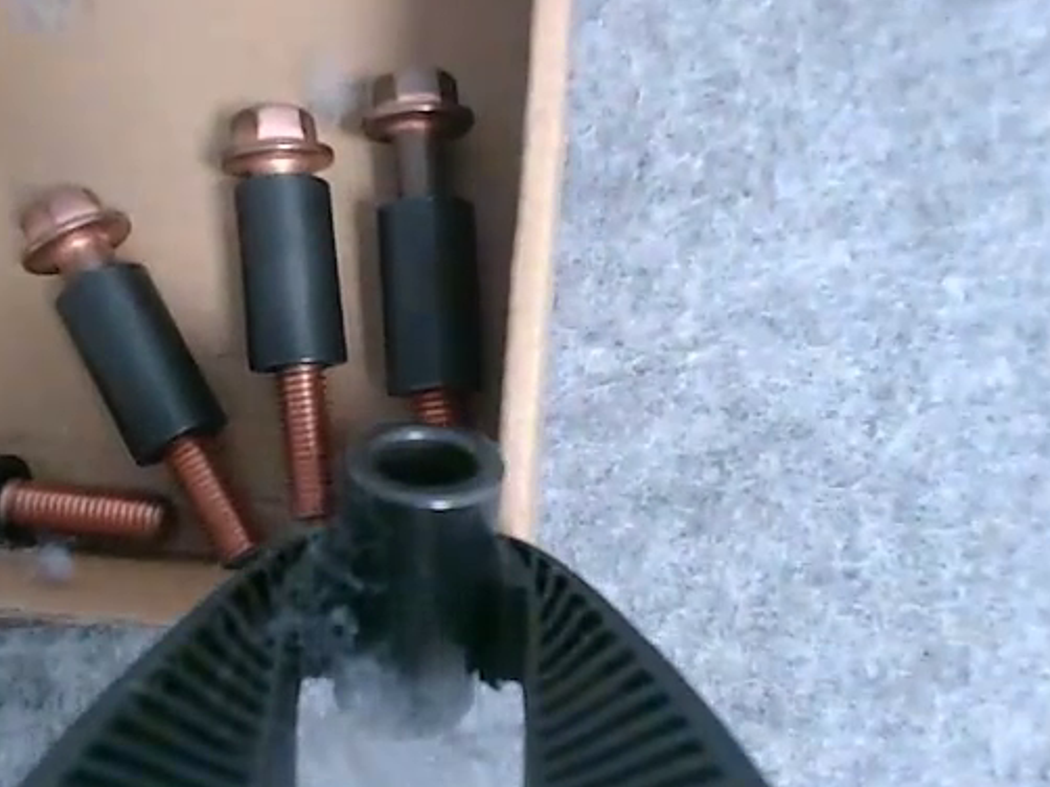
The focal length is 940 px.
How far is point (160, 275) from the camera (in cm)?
18.7
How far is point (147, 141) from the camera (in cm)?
18.9
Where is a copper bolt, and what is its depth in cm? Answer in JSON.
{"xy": [417, 114], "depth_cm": 16.9}
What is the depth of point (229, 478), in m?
0.18
